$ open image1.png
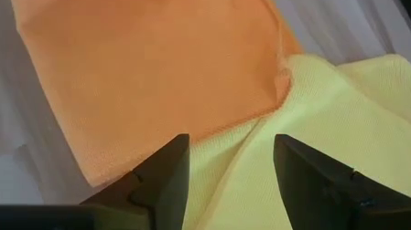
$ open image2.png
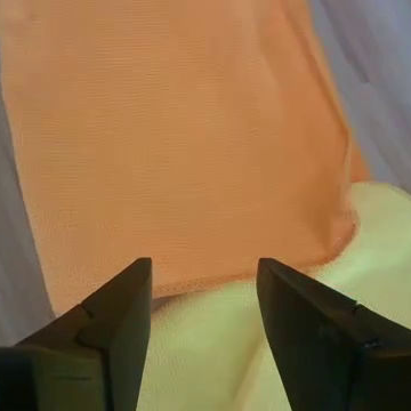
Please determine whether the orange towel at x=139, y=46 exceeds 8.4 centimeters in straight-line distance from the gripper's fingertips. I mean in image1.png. yes
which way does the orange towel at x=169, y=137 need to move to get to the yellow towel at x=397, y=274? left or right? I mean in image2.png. right
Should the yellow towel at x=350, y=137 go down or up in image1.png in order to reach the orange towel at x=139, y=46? up
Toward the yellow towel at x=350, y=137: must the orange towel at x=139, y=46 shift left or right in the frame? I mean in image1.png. right
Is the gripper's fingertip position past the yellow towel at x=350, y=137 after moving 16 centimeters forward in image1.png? yes
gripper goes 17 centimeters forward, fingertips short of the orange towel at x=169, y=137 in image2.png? no
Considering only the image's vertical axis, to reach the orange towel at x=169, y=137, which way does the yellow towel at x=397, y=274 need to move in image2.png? up
